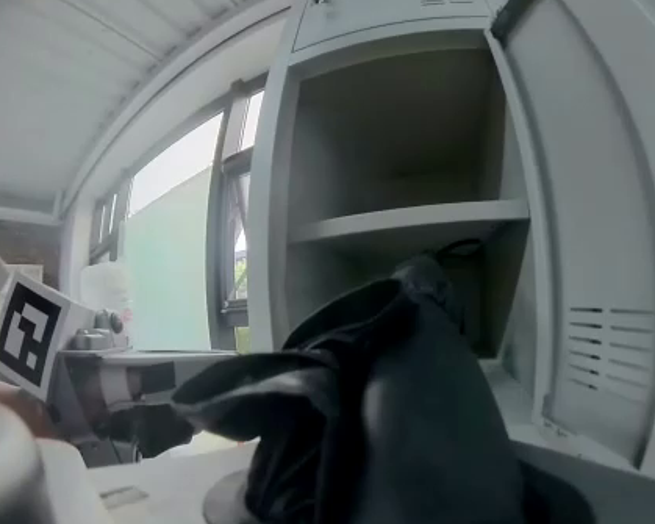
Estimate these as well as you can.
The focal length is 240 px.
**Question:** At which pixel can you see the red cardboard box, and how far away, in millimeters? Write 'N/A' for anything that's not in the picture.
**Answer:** N/A

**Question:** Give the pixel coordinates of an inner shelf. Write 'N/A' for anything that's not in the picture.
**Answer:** column 411, row 221

